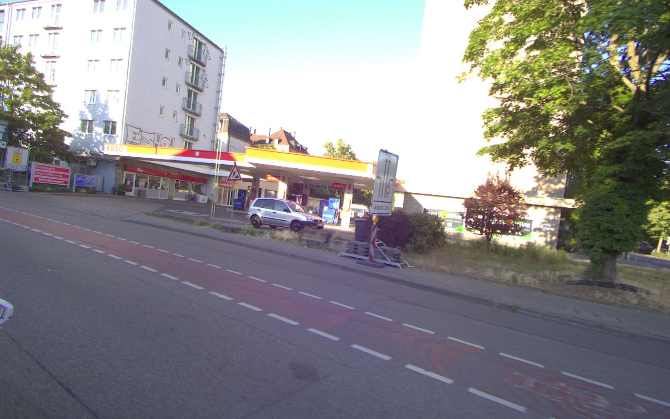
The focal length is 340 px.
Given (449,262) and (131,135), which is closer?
(449,262)

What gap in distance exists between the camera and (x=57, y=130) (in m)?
28.0

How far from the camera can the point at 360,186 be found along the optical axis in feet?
99.7

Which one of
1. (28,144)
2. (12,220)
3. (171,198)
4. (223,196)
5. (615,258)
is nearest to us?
(615,258)

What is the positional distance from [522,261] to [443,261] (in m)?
5.41

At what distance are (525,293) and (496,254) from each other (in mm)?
8516

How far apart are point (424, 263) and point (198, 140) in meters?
36.3

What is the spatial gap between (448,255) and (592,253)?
4.91 meters

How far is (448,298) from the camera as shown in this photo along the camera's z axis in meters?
8.18

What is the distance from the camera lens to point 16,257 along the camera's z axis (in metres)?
6.28

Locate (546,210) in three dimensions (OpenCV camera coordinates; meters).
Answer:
(16.94, -0.67, 27.75)

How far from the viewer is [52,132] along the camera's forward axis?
27.9m

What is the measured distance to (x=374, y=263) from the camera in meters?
10.7

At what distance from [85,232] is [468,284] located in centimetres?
1157

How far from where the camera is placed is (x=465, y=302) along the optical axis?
8.05 metres

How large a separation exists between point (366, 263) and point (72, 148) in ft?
119

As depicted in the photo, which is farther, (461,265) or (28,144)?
(28,144)

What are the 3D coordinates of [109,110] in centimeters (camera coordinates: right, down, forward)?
(-2113, -971, 3206)

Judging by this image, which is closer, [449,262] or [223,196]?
[449,262]

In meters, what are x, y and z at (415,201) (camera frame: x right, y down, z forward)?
(7.12, -1.54, 31.12)

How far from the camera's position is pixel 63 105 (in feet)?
112

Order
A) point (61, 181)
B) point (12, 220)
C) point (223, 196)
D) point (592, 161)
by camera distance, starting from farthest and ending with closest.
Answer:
point (223, 196)
point (61, 181)
point (592, 161)
point (12, 220)

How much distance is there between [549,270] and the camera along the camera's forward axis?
40.4ft
